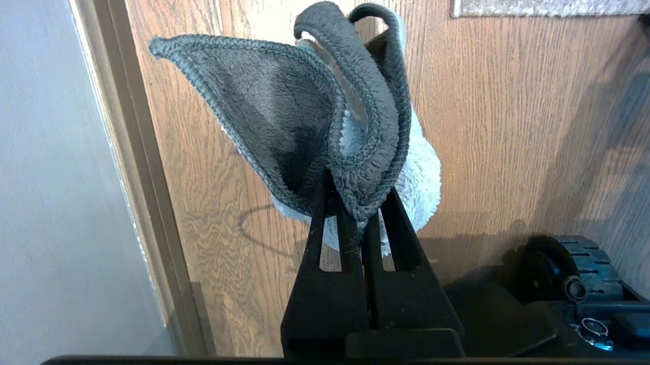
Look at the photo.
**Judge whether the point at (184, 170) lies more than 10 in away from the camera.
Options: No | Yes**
Yes

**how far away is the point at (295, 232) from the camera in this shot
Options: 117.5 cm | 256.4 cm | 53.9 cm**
53.9 cm

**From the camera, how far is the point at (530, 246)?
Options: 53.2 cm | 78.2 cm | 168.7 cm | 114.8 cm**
53.2 cm

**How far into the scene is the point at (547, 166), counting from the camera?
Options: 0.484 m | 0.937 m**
0.484 m

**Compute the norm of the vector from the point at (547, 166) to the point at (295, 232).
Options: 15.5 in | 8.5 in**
15.5 in

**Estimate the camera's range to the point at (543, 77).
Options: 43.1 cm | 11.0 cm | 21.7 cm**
43.1 cm

